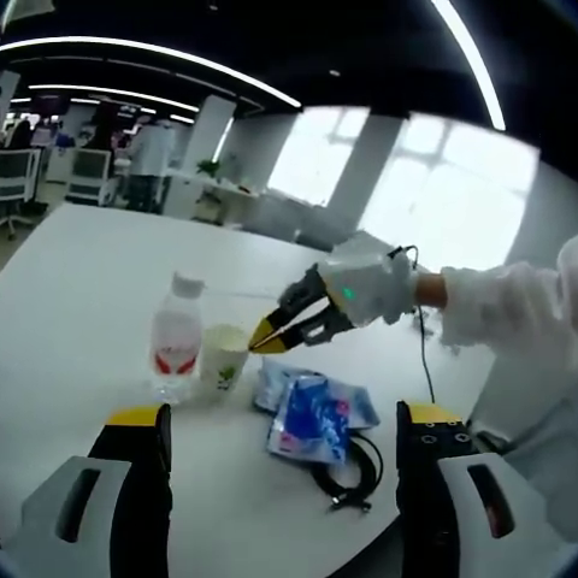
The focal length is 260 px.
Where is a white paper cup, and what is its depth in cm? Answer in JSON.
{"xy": [224, 342], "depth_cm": 30.9}
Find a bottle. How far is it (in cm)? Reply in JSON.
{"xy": [176, 328], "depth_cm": 23.6}
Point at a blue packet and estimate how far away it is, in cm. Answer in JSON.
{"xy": [307, 432], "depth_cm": 29.8}
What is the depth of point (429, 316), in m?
1.299
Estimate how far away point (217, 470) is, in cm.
23.6
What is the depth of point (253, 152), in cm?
482.0
